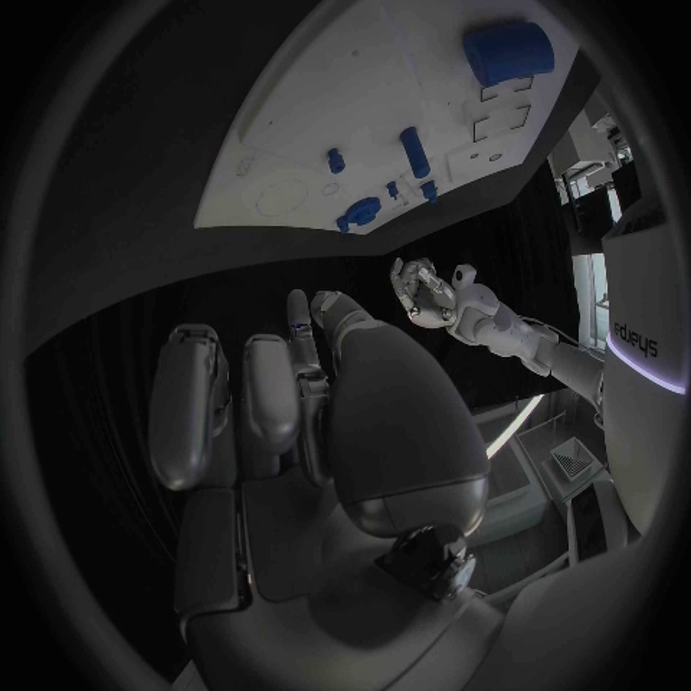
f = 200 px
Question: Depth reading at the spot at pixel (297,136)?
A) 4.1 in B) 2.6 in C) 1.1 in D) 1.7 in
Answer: A)

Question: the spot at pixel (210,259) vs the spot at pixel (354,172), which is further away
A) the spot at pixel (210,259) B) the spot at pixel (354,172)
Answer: A)

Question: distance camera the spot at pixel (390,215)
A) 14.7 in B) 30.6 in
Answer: A)

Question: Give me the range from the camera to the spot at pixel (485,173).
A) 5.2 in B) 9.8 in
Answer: B)

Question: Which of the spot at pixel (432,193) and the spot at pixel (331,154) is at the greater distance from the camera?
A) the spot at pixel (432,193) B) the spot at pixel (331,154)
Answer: A)

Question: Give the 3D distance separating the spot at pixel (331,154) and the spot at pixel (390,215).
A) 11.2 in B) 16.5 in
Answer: A)

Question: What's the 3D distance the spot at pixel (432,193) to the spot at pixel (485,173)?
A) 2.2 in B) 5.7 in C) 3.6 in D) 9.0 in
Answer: B)

